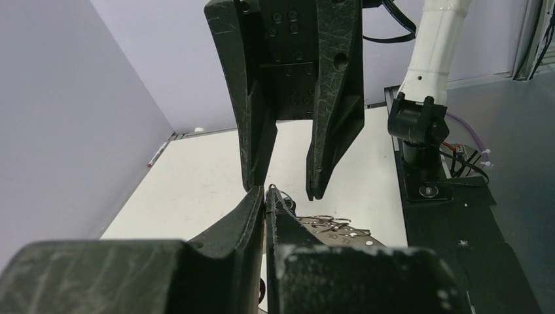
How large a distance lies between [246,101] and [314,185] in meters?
0.066

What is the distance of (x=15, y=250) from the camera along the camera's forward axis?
0.581 meters

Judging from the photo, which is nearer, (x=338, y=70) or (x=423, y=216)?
(x=338, y=70)

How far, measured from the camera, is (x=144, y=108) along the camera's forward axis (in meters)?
0.943

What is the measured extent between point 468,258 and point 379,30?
53.7 cm

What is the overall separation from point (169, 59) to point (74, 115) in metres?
0.308

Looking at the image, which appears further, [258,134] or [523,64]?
[523,64]

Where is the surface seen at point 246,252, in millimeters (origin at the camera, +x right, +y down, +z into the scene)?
(-8, 25, 76)

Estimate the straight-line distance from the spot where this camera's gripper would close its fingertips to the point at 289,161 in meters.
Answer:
0.544

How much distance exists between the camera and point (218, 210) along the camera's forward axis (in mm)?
640

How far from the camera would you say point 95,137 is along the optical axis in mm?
770

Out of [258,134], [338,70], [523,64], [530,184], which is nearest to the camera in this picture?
[338,70]

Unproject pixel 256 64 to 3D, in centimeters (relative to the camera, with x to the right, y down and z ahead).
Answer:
(-1.2, -6.2, 18.3)

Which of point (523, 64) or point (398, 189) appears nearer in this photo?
point (398, 189)

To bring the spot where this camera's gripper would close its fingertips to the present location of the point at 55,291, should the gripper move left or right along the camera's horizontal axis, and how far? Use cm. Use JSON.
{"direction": "left", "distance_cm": 1.9}

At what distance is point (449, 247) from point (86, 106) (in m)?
0.880

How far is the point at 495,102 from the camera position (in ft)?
2.034

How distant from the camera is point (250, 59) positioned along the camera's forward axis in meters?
0.176

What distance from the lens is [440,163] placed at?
0.528m

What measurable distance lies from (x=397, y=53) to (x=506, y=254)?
52.3 cm

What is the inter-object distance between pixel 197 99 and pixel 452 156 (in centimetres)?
74.8

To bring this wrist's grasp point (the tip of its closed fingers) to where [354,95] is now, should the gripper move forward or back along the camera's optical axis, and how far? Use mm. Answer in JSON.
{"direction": "forward", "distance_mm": 36}

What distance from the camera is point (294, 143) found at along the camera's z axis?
29.21 inches

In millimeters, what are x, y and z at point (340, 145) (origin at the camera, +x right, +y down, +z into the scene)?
(43, -10, 190)

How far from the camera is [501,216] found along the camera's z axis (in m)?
0.428

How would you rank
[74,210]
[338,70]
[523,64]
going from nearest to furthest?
1. [338,70]
2. [523,64]
3. [74,210]

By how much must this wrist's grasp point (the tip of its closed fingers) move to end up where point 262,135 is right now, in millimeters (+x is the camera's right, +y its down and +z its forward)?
(-4, -33, 36)
